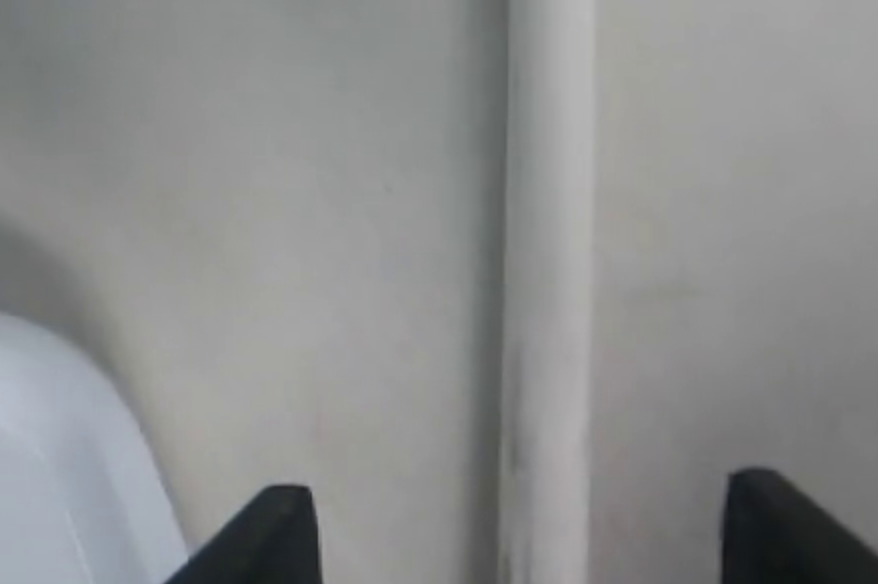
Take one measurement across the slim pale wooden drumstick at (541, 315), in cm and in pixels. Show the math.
Actual size: about 1.6 cm
Edge pixels: (503, 315), (593, 316)
Size in pixels = sqrt((593 - 503)^2 + (316 - 315)^2) = 90 px
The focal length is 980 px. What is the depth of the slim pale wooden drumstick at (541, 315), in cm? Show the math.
Distance = focal length * actual size / size in pixels = 980 * 1.6 / 90 = 17.4 cm
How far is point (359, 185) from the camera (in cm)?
17.4
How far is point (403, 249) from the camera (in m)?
0.174
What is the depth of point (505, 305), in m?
0.174
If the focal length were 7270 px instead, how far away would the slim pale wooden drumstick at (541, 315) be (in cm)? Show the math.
Distance = focal length * actual size / size in pixels = 7270 * 1.6 / 90 = 129.2 cm
